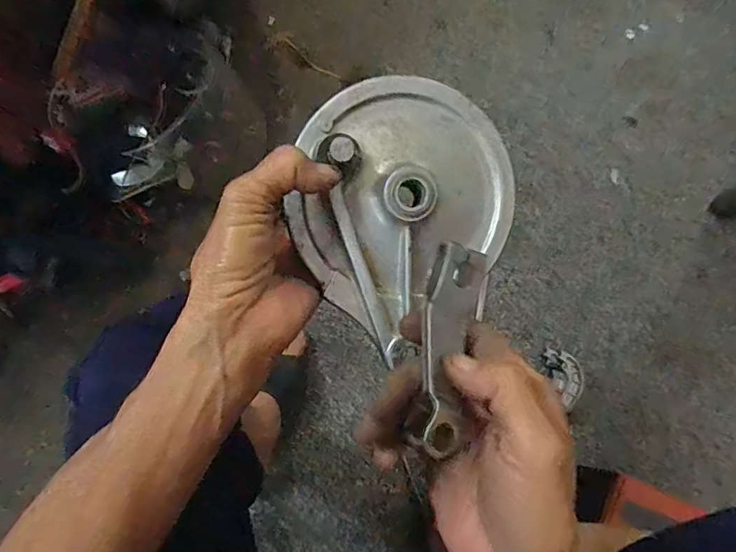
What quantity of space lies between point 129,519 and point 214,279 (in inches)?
5.31

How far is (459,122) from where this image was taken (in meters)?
0.305

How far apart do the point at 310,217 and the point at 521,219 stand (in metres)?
0.654

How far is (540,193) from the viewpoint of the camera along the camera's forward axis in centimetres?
88.5

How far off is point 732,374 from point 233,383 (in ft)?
2.818

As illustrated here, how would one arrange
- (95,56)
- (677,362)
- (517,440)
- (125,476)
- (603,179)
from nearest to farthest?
(517,440)
(125,476)
(95,56)
(677,362)
(603,179)

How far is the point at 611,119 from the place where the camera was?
0.932 meters

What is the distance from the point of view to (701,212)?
87.4 centimetres

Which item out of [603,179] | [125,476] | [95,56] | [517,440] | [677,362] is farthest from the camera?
[603,179]

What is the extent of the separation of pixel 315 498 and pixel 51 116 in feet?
2.098

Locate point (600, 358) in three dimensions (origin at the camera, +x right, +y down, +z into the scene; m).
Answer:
(0.360, 0.134, 0.814)

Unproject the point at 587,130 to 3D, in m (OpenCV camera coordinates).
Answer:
(0.372, -0.244, 0.923)

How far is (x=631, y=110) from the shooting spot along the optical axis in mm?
938

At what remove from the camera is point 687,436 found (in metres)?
0.773

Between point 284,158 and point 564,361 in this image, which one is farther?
point 564,361

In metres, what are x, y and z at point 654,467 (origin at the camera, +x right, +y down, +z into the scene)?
(0.425, 0.291, 0.770)

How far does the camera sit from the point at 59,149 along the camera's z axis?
2.228 ft

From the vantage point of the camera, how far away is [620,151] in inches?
35.74

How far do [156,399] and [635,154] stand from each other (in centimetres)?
89.9

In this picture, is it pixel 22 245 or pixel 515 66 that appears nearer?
pixel 22 245

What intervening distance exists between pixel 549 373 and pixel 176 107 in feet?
2.385

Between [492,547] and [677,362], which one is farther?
[677,362]

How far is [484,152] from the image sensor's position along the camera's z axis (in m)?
0.304
